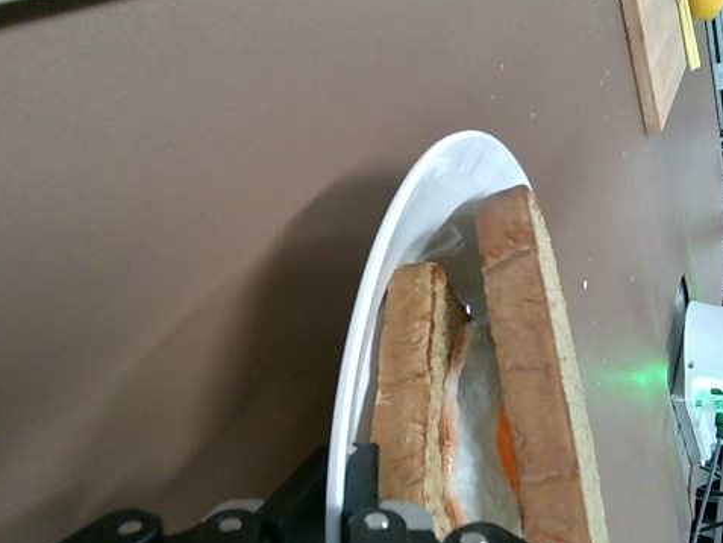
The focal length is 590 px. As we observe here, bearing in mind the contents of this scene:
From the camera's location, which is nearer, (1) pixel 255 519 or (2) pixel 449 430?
(1) pixel 255 519

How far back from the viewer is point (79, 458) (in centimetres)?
15.0

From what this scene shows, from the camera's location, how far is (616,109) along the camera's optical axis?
56.5 centimetres

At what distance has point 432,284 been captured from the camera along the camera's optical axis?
0.203 meters

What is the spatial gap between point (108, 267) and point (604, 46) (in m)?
0.537

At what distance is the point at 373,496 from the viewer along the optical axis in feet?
0.443

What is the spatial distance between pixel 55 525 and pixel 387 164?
18.0 cm

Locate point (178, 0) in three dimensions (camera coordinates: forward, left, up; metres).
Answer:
(0.177, 0.056, 0.083)

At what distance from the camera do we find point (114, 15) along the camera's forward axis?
161 millimetres

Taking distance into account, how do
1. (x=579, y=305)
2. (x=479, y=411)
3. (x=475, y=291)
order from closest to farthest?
(x=479, y=411), (x=475, y=291), (x=579, y=305)

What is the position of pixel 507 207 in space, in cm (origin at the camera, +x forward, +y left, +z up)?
(22.0, -5.5, 2.4)

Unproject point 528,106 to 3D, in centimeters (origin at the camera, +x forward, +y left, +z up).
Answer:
(39.0, -11.3, 11.1)

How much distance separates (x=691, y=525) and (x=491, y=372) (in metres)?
0.719

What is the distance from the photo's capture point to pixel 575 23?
1.574 feet

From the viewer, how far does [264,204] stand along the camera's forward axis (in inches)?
7.93

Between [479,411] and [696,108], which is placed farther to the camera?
[696,108]

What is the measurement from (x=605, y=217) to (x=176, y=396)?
1.468 feet

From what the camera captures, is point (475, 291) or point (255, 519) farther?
point (475, 291)

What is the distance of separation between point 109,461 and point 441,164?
0.451 feet

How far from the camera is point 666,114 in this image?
70.1 centimetres

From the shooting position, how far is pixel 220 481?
0.183m

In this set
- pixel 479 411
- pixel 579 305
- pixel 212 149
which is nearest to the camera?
pixel 212 149

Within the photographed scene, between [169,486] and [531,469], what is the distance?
4.25 inches
